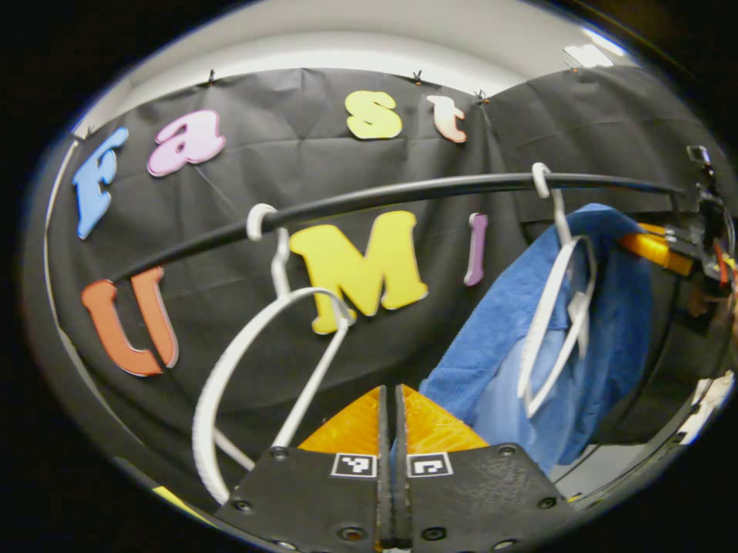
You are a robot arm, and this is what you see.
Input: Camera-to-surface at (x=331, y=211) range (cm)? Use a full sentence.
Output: Seen from the camera, the surface at (x=331, y=211) lies at a depth of 17.4 cm.
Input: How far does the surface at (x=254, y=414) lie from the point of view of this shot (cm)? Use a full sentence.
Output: Measured from the camera, the surface at (x=254, y=414) is 48.6 cm away.
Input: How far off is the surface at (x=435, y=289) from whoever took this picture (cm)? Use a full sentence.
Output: Along the camera's viewing axis, the surface at (x=435, y=289) is 68.5 cm out.
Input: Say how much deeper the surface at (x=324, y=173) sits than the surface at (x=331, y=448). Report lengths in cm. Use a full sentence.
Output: The surface at (x=324, y=173) is more remote from the camera than the surface at (x=331, y=448) by 49.9 cm.
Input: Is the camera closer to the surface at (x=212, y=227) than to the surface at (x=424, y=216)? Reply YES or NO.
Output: YES.
